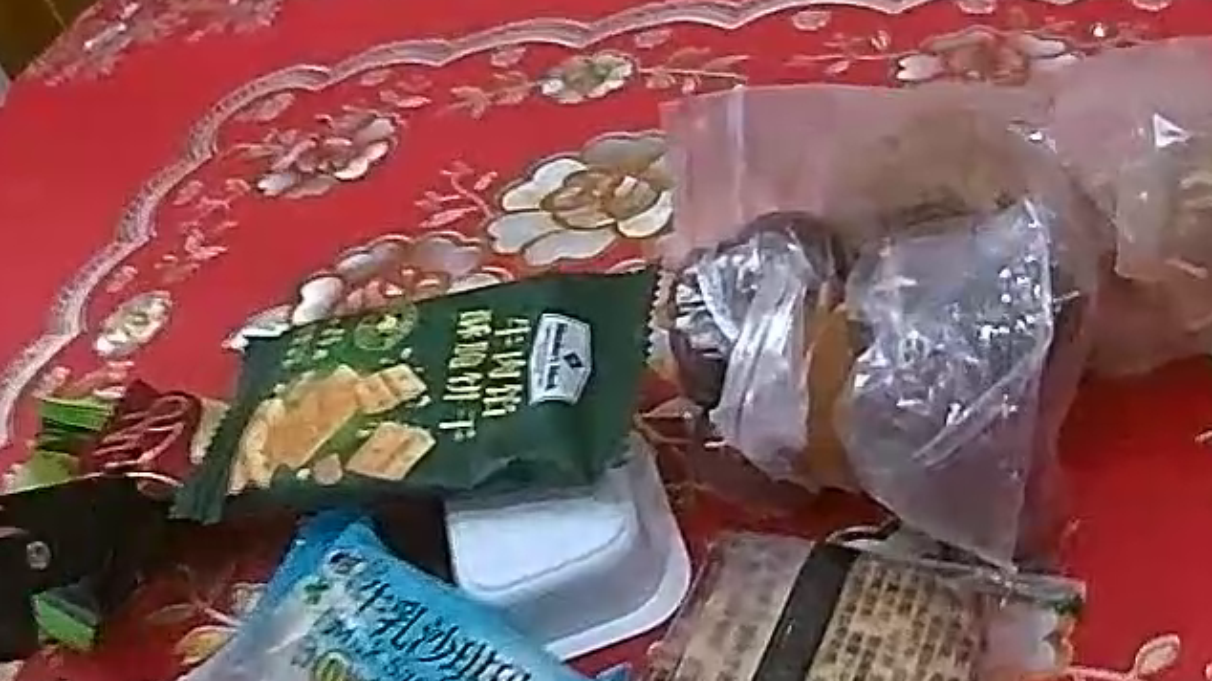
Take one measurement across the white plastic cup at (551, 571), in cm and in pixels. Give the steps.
Physical size ≈ 3.8 cm
Opposite edges: (476, 598), (678, 527)
Size in the image = sqrt((678 - 476)^2 + (598 - 527)^2) = 214 px
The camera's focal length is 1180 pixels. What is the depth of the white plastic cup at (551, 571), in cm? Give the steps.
Depth = focal length * physical size / size in the image = 1180 * 3.8 / 214 = 21.0 cm
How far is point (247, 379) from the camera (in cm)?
25.4
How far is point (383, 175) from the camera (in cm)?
34.1
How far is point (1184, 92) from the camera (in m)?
0.155
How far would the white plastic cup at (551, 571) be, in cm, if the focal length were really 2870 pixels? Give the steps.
Depth = focal length * physical size / size in the image = 2870 * 3.8 / 214 = 51.0 cm
